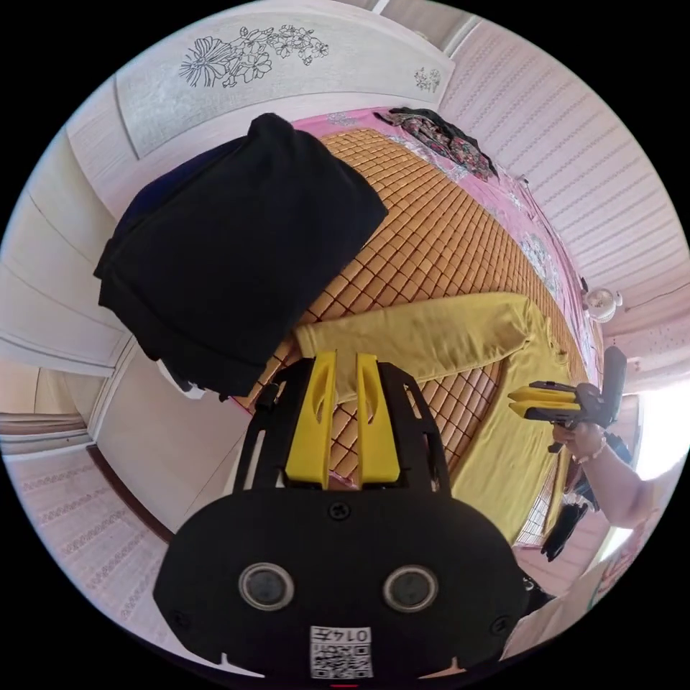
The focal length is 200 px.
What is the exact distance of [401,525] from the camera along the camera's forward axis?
42mm

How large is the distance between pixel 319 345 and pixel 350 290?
102mm

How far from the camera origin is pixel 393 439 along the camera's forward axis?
0.073 metres

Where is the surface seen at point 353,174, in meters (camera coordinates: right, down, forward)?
(0.008, -0.202, 0.176)

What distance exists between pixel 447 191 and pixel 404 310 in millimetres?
493

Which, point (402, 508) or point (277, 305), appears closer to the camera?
point (402, 508)

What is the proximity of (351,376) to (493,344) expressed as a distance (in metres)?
0.315

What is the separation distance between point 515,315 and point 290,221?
52.7 centimetres

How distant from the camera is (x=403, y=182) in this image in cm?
40.5

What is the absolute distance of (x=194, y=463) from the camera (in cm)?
62.0

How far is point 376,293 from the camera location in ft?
1.054

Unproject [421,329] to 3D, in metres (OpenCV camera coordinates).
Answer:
(0.124, -0.039, 0.322)

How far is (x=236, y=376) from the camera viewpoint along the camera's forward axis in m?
0.201

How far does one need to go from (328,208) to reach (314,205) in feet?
0.049

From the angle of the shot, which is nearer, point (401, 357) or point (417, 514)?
point (417, 514)

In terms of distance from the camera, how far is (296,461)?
0.064m

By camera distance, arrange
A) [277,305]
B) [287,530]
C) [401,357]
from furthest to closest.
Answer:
[401,357]
[277,305]
[287,530]

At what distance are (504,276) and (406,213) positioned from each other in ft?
1.040

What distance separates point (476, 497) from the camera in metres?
0.292

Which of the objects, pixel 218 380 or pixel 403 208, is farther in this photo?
pixel 403 208

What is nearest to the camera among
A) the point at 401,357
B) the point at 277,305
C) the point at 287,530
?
the point at 287,530

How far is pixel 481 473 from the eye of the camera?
30.2cm

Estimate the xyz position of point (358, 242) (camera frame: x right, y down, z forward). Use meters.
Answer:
(0.013, -0.130, 0.219)
